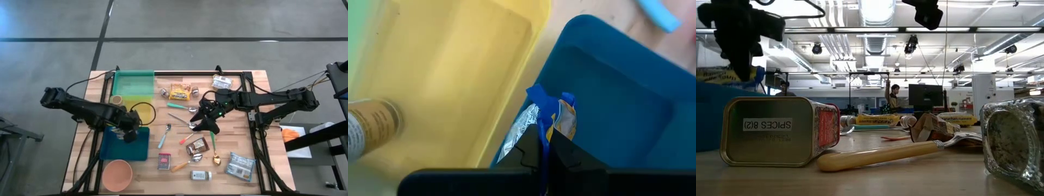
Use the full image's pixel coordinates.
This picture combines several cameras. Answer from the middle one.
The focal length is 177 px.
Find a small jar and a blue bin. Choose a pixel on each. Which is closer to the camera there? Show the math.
Small jar: pixel (372, 122), depth ≈ 17.5 cm
Blue bin: pixel (619, 109), depth ≈ 21.2 cm
Comparison: 17.5 < 21.2
Closer to the camera: small jar
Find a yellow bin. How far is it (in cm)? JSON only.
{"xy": [457, 70], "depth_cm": 20.8}
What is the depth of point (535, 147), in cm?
7.3
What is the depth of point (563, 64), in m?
0.204
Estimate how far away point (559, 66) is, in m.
0.205
